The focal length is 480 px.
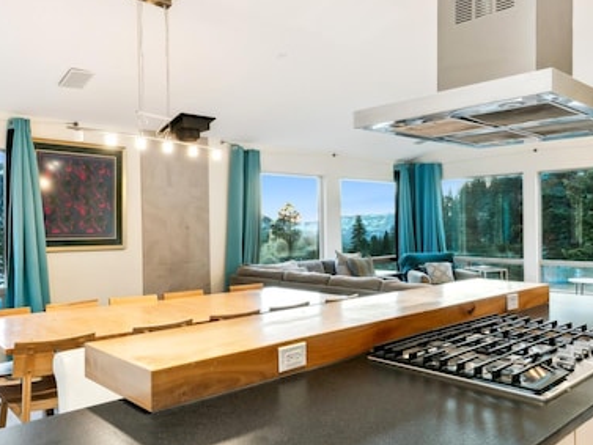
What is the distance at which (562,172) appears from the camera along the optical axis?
24.2 feet

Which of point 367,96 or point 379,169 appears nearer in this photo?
point 367,96

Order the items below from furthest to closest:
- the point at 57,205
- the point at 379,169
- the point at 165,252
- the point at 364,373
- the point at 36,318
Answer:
the point at 379,169
the point at 165,252
the point at 57,205
the point at 36,318
the point at 364,373

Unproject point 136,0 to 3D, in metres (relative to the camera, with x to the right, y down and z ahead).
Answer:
(-1.08, -1.48, 3.13)

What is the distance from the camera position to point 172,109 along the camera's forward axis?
4.89m

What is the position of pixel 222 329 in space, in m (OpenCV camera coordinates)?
(-0.24, 0.35, 1.51)

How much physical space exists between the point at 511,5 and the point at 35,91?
367cm

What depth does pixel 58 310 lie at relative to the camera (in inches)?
129

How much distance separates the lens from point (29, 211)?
411 centimetres

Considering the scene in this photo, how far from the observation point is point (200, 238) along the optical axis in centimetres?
575

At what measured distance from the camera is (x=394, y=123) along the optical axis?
2061 mm

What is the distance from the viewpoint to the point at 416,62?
493 cm

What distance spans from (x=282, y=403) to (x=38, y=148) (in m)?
4.25

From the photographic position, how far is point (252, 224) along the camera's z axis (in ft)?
20.2

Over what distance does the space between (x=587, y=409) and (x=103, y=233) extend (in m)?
4.59

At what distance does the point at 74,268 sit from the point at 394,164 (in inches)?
235

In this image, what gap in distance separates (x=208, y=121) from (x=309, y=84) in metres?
1.12

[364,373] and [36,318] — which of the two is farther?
[36,318]

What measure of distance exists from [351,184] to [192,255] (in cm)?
342

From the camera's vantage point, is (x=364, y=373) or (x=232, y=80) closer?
(x=364, y=373)

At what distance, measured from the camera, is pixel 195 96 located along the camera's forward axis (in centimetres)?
469

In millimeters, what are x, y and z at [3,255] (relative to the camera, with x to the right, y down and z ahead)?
(-2787, 313, 4179)

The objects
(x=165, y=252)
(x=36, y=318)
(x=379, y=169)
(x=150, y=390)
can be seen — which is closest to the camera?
(x=150, y=390)
